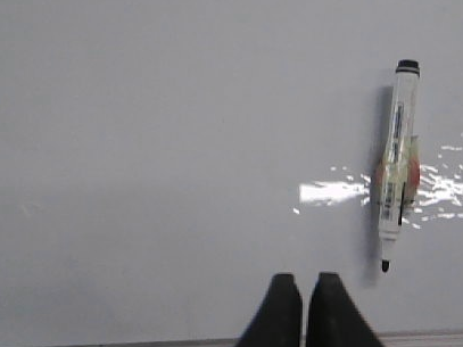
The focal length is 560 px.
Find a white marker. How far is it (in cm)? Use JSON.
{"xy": [395, 159], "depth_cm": 34.9}
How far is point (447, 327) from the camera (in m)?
0.368
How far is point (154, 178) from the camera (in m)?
0.357
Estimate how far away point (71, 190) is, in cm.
35.3
